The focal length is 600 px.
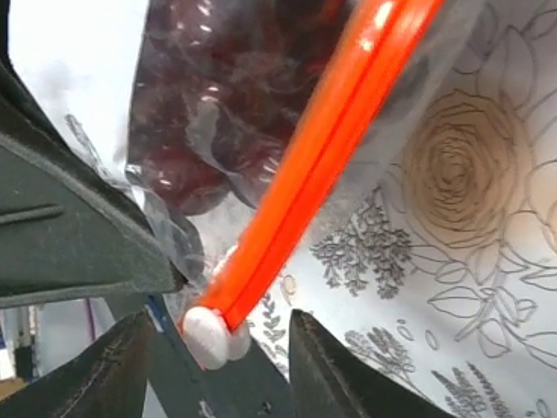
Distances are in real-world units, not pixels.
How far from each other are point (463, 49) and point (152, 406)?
32.4cm

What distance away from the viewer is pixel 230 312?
0.133 meters

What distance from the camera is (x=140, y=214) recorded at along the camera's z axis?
5.50 inches

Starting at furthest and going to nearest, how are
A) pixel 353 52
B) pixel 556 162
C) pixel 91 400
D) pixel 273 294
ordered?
pixel 273 294
pixel 556 162
pixel 353 52
pixel 91 400

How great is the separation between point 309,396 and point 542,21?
91 mm

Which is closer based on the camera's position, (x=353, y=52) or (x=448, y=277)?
(x=353, y=52)

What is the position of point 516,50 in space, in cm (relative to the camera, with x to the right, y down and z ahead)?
(5.2, -3.4, 13.7)

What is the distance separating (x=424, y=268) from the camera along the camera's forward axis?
16.5 cm

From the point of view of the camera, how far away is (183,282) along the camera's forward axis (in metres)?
0.139

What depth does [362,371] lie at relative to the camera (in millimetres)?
104

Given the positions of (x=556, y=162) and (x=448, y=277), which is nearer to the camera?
(x=556, y=162)

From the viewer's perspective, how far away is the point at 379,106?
115 mm

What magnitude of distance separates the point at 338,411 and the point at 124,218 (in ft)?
0.244

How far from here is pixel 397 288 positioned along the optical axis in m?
0.175

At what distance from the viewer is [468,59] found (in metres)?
0.148

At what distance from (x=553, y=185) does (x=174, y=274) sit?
3.33 inches

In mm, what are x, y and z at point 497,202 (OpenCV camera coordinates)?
(51, -1, 144)

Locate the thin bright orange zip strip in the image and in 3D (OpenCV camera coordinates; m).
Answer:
(359,108), at (0.014, -0.017, 0.107)
